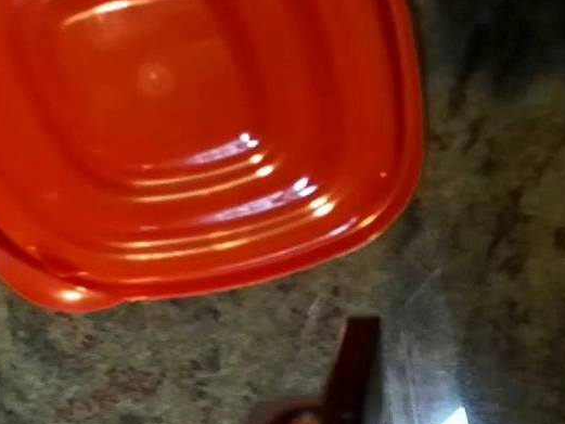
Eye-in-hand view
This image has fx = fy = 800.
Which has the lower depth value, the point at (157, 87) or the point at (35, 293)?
point at (157, 87)
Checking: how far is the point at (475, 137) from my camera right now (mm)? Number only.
273
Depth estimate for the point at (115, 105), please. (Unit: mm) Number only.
266
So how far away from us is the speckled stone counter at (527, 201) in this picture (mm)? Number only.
284
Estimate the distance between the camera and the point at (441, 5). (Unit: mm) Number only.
252
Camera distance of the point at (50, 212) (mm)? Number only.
286
